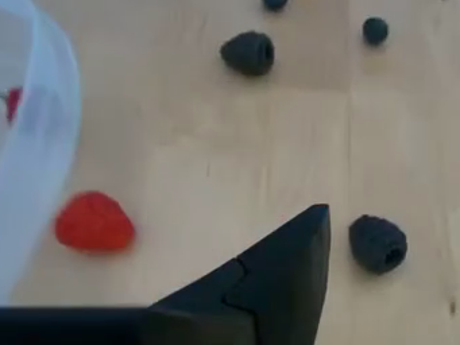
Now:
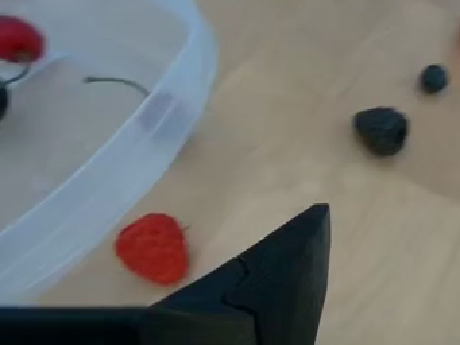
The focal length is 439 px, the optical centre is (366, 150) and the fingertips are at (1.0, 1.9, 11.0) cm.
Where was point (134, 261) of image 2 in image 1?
[82, 241]
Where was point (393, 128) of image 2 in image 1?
[260, 49]
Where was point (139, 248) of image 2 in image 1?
[83, 228]
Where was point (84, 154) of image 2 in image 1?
out of view
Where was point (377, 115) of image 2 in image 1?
[241, 42]
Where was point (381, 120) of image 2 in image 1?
[247, 45]
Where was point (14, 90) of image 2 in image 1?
out of view
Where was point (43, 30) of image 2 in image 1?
out of view
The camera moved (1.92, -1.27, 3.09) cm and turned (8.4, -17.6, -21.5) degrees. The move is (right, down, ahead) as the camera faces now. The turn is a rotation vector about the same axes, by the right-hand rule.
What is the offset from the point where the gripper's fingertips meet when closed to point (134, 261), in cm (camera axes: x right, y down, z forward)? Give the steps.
In image 1: (82, 241)
Lens distortion: small
Without the rotation = (82, 241) rotated by (-8.4, 17.6, 21.5) degrees = (217, 216)
Parallax in x = 217 - 134 = 83 px
Pixels from centre = 217 - 366 = -149 px
Depth = (focal length · move right - pixels from centre · move ahead) / parallax = (439 · 1.92 - (-149) · 3.09) / 83 = (842.88 - (-460.41)) / 83 = 1303.29 / 83 = 15.7 cm
Right of the camera = (x - centre x) · depth / focal length = (134 - 366) · 15.7 / 439 = -8.3 cm
Down from the camera = (y - centre y) · depth / focal length = (261 - 150) · 15.7 / 439 = 4.0 cm
Offset = (right, down, depth) - fingertips = (-8.3, 4.0, 15.7) - (1.0, 1.9, 11.0) = (-9.3, 2.1, 4.7) cm
Would the fingertips close on that exact spot? no
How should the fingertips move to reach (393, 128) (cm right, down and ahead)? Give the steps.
In image 1: (260, 49)
Lens distortion: small
Without the rotation = (260, 49) rotated by (-8.4, 17.6, 21.5) degrees = (426, 109)
Parallax in x = 426 - 393 = 33 px
Pixels from centre = 426 - 366 = 60 px
Depth = (focal length · move right - pixels from centre · move ahead) / parallax = (439 · 1.92 - 60 · 3.09) / 33 = (842.88 - 185.4) / 33 = 657.48 / 33 = 19.9 cm
Right of the camera = (x - centre x) · depth / focal length = (393 - 366) · 19.9 / 439 = 1.2 cm
Down from the camera = (y - centre y) · depth / focal length = (128 - 150) · 19.9 / 439 = -1.0 cm
Offset = (right, down, depth) - fingertips = (1.2, -1.0, 19.9) - (1.0, 1.9, 11.0) = (0.2, -2.9, 8.9) cm
Would the fingertips close on that exact spot? no
